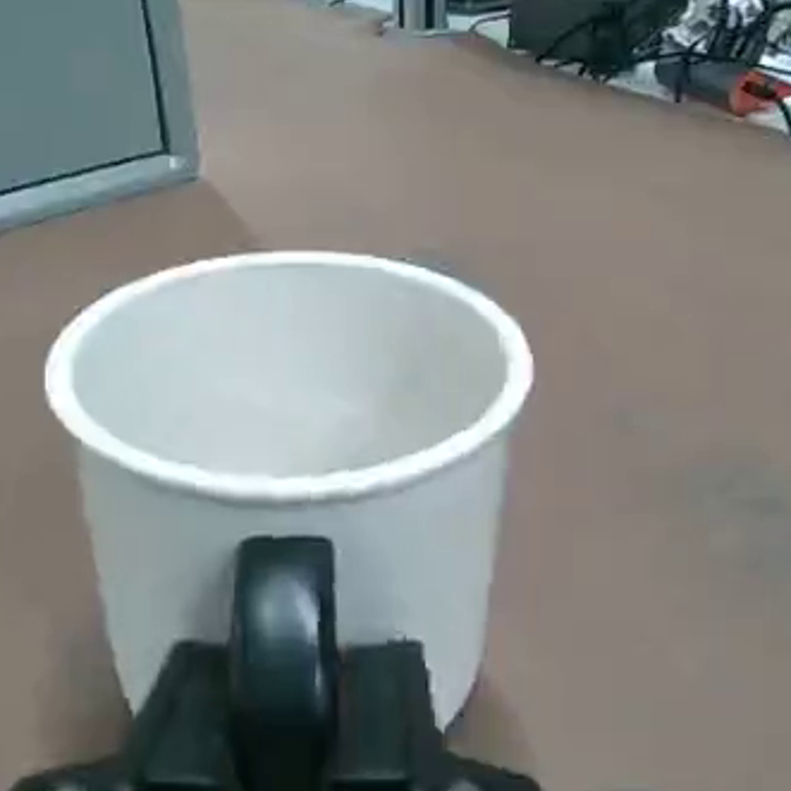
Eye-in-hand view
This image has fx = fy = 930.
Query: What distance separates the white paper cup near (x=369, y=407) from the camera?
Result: The camera is 0.230 meters from the white paper cup near (x=369, y=407).
